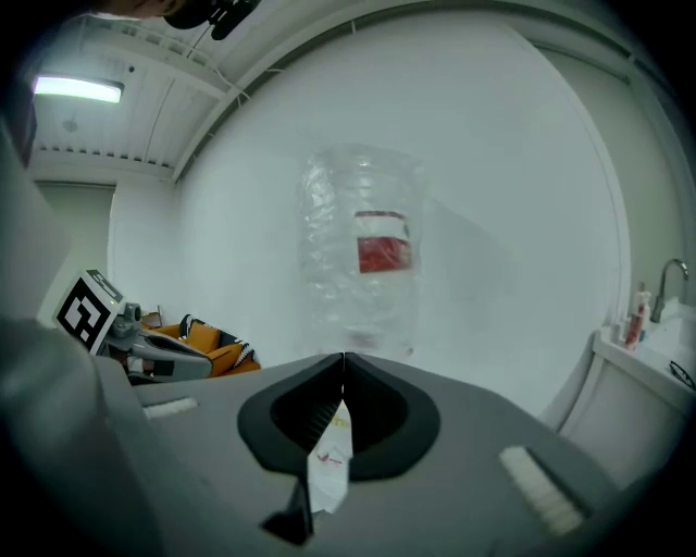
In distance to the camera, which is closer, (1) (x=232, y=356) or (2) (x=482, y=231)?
(2) (x=482, y=231)

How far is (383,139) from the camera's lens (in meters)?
0.448

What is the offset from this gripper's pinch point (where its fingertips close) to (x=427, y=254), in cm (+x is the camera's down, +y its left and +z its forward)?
(-11.5, -24.0, 32.3)

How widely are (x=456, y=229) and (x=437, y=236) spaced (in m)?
0.059

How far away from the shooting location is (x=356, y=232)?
294 millimetres

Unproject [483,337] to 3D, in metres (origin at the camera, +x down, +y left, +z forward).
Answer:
(0.183, -0.412, 0.386)

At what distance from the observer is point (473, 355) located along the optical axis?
39.8 cm

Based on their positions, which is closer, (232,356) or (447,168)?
(447,168)

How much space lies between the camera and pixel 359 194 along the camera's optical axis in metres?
0.292

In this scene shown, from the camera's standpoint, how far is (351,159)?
0.966 ft

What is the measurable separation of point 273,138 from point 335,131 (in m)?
0.340

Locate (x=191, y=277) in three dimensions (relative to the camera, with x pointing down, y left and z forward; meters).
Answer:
(0.013, 1.131, 0.955)

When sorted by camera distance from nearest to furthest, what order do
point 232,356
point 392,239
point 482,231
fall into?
point 392,239 < point 482,231 < point 232,356

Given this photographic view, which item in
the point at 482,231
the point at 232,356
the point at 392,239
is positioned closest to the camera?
the point at 392,239

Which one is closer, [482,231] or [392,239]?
[392,239]

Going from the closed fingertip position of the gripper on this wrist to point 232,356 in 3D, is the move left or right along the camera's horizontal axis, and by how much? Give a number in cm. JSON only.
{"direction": "left", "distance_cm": 70.3}

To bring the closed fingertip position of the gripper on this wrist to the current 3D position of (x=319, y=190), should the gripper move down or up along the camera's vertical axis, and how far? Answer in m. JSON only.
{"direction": "up", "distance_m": 0.232}

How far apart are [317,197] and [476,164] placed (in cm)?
47.5

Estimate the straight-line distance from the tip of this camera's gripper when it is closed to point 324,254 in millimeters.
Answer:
242

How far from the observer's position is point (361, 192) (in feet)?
0.957

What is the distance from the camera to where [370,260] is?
29.3 centimetres

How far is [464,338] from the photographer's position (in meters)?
0.408

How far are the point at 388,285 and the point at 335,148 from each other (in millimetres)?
318

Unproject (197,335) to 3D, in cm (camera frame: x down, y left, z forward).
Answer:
(49.0, 121.4, 103.8)

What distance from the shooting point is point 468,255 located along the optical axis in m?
0.391

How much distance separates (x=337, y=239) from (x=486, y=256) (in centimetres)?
41.2

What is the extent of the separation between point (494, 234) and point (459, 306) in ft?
0.744
